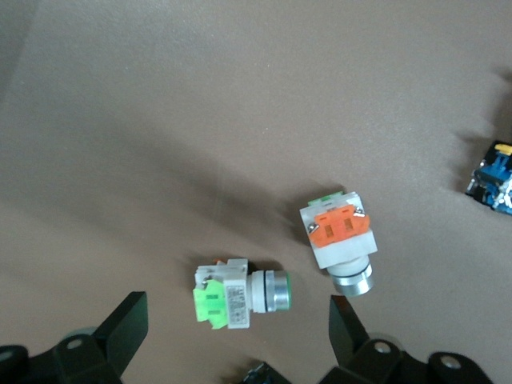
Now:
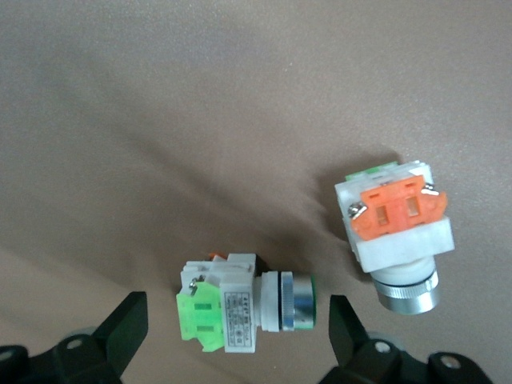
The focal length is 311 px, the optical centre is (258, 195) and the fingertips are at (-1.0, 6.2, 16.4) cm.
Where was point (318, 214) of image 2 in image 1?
[290, 229]
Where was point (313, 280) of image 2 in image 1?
[287, 275]
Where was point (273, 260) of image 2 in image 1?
[258, 261]
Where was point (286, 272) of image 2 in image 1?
[269, 270]
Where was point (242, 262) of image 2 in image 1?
[238, 264]
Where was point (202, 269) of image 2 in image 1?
[209, 271]
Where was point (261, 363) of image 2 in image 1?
[254, 335]
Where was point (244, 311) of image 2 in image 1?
[240, 298]
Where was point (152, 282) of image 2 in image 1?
[173, 281]
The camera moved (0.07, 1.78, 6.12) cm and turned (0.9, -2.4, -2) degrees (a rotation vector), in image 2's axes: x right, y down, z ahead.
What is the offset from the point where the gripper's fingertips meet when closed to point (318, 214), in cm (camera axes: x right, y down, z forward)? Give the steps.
Match in image 1: (290, 229)
Lens distortion: small
With the camera's turn undone = (290, 229) rotated by (-0.9, 2.4, 2) degrees = (302, 235)
Shift in y = 235 - 214 = 21 px
Pixels from centre = 235 - 195 = 40 px
Depth = (focal length * move down - pixels from centre * move ahead) / shift = (311 * 1.78 - 40 * 6.12) / 21 = (553.58 - 244.8) / 21 = 308.78 / 21 = 14.7 cm
Right of the camera = (x - centre x) * depth / focal length = (318 - 258) * 14.7 / 311 = 2.8 cm
Down from the camera = (y - centre y) * depth / focal length = (214 - 195) * 14.7 / 311 = 0.9 cm
From the fingertips = (right, down, depth) - fingertips = (2.8, 0.9, 14.7) - (-1.0, 6.2, 16.4) = (3.8, -5.3, -1.7) cm
Between the fingers? no
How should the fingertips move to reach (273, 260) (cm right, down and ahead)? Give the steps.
Match in image 1: (258, 261)
Lens distortion: small
With the camera's turn undone = (258, 261) rotated by (-0.9, 2.4, 2) degrees = (269, 266)
Shift in y = 266 - 260 = 6 px, too small to triangulate
Depth ~ 15.9 cm
Right of the camera = (x - centre x) * depth / focal length = (273 - 258) * 15.9 / 311 = 0.8 cm
Down from the camera = (y - centre y) * depth / focal length = (260 - 195) * 15.9 / 311 = 3.3 cm
From the fingertips = (right, down, depth) - fingertips = (0.8, 3.3, 15.9) - (-1.0, 6.2, 16.4) = (1.8, -2.9, -0.5) cm
Between the fingers? no
